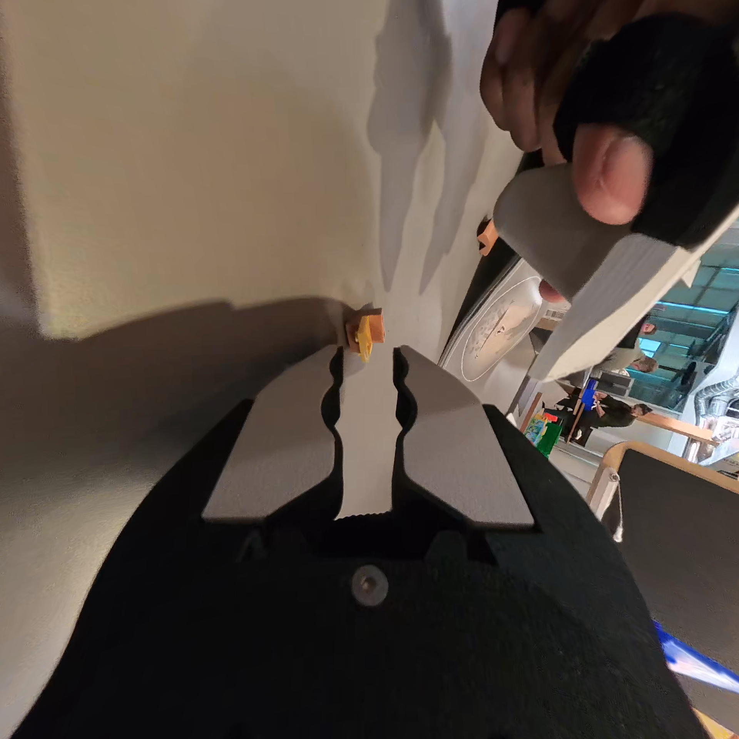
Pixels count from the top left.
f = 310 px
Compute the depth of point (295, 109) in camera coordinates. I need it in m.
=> Approximately 0.098m.
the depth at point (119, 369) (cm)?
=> Somewhere near 8.5cm.
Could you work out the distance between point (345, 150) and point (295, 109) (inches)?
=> roughly 0.9in
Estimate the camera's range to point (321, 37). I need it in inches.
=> About 3.8in from the camera.
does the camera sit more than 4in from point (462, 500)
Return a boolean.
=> False
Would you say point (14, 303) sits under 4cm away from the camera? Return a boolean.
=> False
